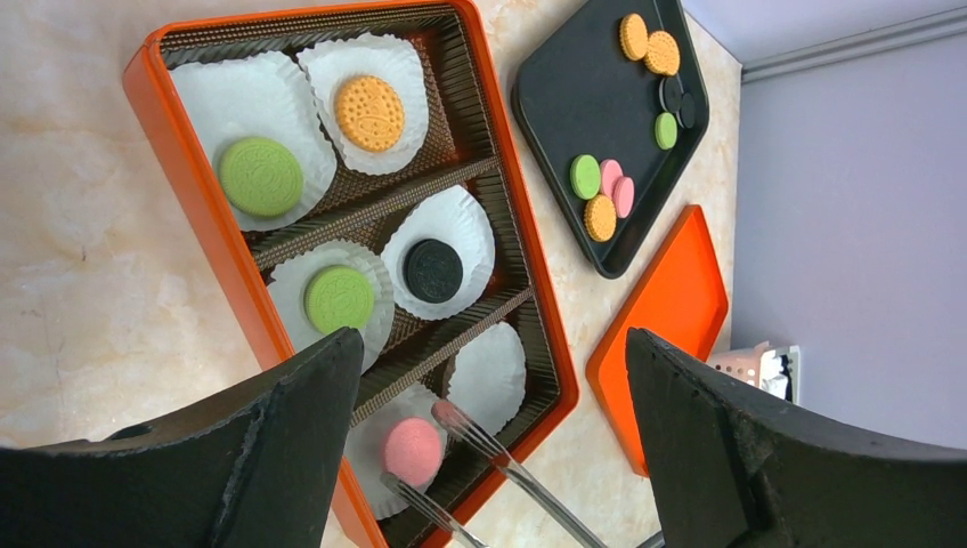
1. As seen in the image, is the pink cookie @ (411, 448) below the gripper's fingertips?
yes
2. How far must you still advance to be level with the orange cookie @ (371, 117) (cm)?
20.0 centimetres
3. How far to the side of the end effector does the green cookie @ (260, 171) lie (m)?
0.128 metres left
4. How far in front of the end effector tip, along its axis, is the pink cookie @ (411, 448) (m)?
0.049 metres
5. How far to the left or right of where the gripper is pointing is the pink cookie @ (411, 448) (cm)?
5.7 centimetres left
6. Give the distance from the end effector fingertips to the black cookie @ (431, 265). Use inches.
8.4 inches
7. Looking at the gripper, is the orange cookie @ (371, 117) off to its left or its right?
left
